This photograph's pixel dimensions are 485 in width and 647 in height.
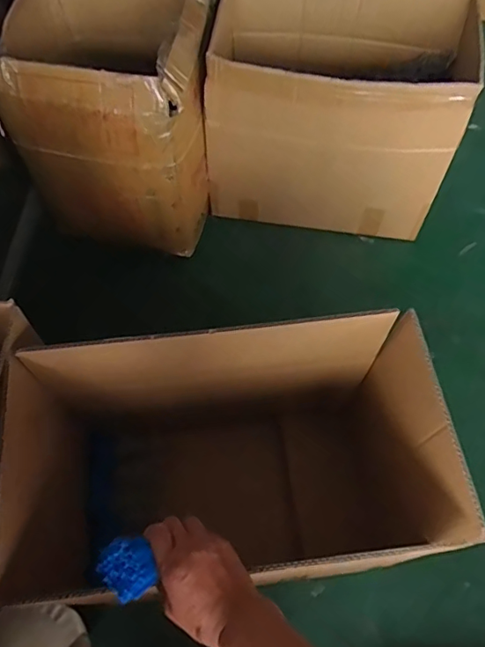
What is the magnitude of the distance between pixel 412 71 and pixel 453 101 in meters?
0.321

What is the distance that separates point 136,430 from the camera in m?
1.009

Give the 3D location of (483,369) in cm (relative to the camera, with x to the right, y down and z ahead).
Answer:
(53.3, 10.2, 117.4)

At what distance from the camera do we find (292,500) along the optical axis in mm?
1149

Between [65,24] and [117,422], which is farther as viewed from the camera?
[65,24]

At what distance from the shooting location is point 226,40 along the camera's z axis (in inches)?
48.11

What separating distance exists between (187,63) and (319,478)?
86.2 cm

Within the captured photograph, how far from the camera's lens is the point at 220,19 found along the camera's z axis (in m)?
1.175

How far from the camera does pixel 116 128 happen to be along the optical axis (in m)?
0.948

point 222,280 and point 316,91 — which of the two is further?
point 222,280

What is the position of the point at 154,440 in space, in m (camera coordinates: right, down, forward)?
(-0.174, 0.232, 1.038)

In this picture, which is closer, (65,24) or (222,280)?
(65,24)

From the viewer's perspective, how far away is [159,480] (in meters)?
1.084

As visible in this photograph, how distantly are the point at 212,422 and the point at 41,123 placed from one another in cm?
66.2

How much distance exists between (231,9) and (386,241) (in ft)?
2.105

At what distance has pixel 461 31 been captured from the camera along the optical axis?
3.804 feet

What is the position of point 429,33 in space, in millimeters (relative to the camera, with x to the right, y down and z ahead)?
(412, -638, 1163)

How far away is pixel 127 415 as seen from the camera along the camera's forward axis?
3.208 feet

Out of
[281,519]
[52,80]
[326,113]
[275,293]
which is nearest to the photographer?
[52,80]

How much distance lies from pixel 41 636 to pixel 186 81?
0.943 metres

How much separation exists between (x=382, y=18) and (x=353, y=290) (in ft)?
1.994

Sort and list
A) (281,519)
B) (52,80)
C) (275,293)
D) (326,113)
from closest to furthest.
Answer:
(52,80)
(326,113)
(281,519)
(275,293)

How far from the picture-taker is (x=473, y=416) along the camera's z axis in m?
1.118
